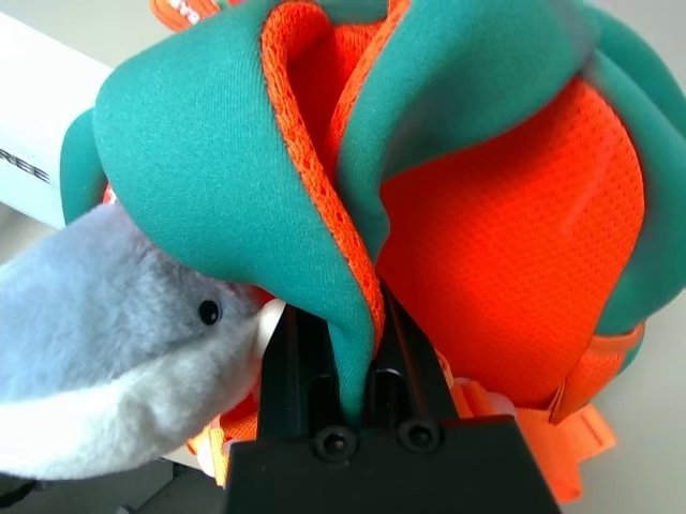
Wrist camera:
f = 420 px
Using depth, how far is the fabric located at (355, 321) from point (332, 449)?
2.4cm
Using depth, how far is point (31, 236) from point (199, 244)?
36.1cm
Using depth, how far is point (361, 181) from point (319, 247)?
1.8cm
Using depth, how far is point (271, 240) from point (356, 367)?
3.2cm
